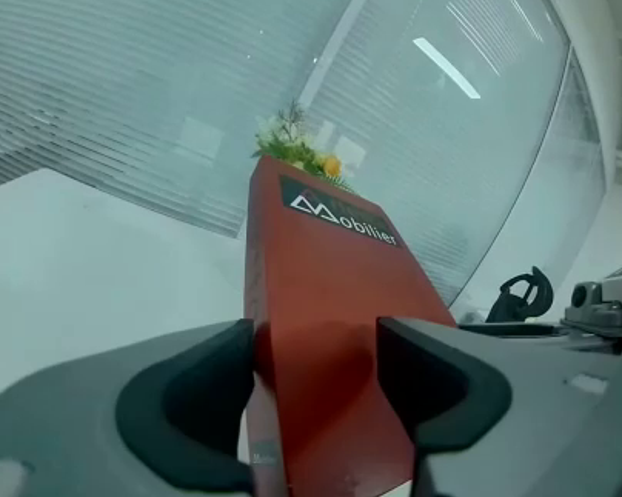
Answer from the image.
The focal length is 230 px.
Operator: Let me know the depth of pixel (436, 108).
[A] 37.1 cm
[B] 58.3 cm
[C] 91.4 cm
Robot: B
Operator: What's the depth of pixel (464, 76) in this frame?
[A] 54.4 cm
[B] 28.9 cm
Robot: A
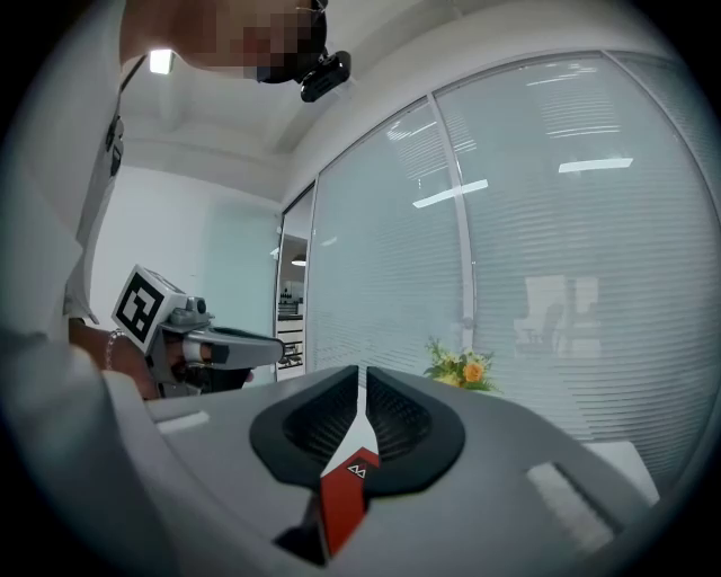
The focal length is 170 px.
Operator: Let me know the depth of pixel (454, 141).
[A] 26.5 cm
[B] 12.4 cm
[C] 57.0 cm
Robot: C
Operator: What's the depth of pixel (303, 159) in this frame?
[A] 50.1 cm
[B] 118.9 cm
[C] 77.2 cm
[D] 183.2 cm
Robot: D
